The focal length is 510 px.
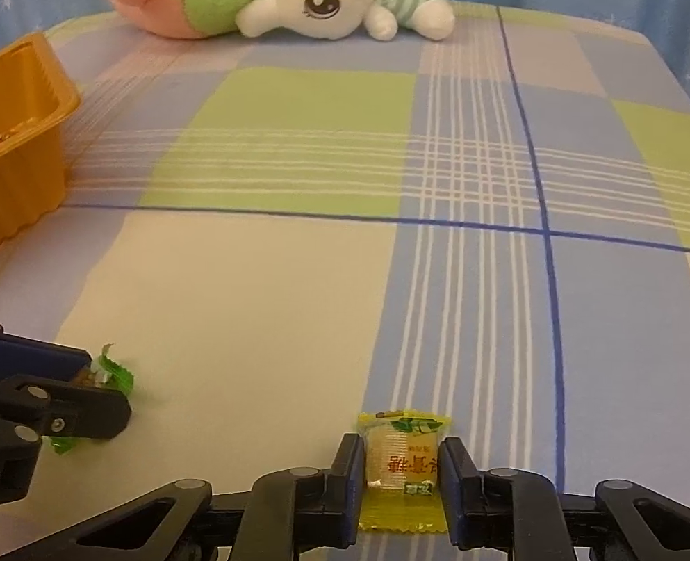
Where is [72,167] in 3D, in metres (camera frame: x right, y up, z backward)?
(-0.185, 0.079, -0.313)

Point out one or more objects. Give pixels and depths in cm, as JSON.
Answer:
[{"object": "yellow-wrapped candy", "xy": [404, 466], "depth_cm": 13.5}]

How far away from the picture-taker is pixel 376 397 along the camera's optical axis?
183mm

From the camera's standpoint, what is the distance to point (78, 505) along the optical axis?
0.158 metres

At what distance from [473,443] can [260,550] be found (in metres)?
0.117

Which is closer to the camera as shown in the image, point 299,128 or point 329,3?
point 299,128

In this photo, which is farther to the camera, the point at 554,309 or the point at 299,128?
the point at 299,128

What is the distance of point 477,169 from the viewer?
0.275m

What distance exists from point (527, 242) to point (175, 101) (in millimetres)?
275

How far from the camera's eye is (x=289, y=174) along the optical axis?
281mm

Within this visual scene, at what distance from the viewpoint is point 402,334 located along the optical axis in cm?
20.2

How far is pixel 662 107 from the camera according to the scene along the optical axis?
0.335 metres

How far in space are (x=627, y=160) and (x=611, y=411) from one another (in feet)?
0.599

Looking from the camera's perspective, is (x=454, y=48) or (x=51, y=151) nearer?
(x=51, y=151)

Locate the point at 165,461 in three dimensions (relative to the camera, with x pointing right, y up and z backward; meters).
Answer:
(-0.065, -0.062, -0.170)

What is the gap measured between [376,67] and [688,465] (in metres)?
0.337

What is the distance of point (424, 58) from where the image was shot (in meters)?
0.388

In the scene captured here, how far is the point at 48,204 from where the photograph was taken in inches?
10.69
